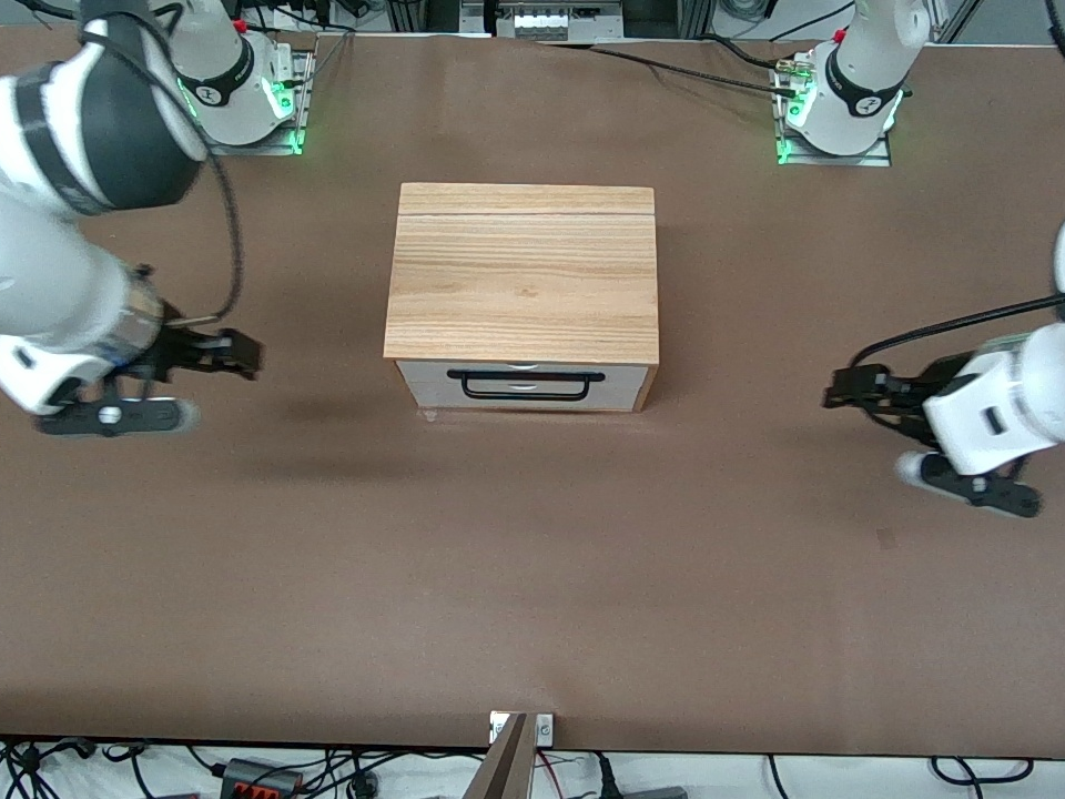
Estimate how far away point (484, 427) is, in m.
1.103
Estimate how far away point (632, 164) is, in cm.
125.5
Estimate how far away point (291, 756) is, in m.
0.959
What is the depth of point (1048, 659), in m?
0.991
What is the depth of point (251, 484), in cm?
107.3
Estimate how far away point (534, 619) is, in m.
1.011
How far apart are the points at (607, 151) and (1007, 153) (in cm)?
69.6
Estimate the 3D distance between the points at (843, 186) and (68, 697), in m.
1.412
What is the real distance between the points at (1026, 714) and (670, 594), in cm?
49.2
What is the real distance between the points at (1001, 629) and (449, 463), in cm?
81.0
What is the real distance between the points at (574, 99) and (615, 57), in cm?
11.7
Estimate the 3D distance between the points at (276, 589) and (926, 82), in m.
1.398
